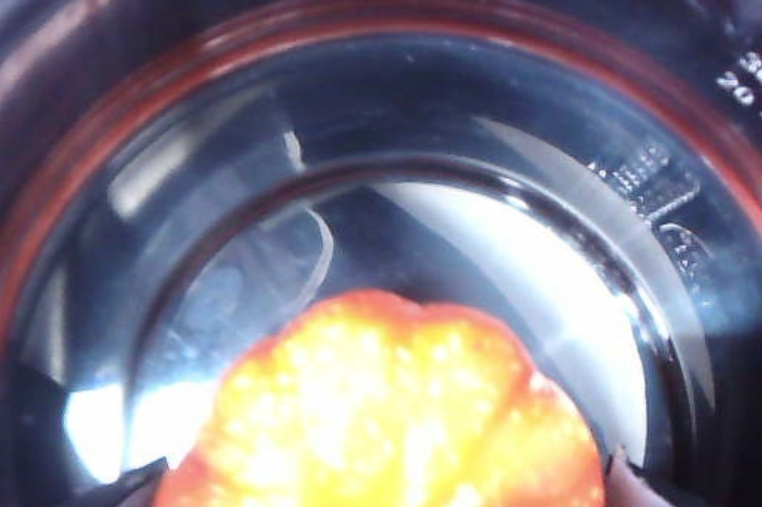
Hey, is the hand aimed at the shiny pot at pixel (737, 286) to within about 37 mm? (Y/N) N
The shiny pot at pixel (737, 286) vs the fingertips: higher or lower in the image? higher
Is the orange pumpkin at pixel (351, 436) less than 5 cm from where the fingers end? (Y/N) Y
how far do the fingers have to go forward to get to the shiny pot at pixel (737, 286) 1.2 in
